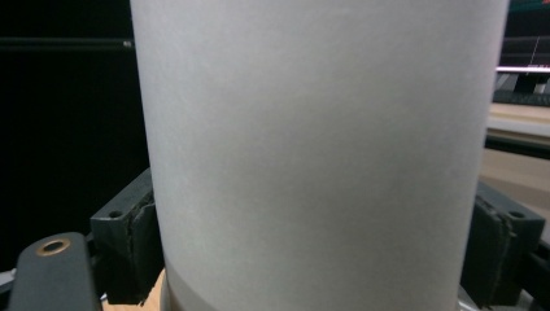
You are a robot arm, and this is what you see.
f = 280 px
The surface at (507, 115) appears at a camera distance of 1.149 m.
The surface at (505, 122) has a depth from the camera of 1.094 m.
Measured from the camera, the surface at (546, 150) is 0.853 m away.
The picture puts the surface at (497, 114) at a depth of 1.173 m.
As the crow flies, the surface at (531, 95) to the surface at (532, 134) is 0.517 m.
The segment joining the surface at (497, 114) and the surface at (505, 122) has a length of 0.095 m.
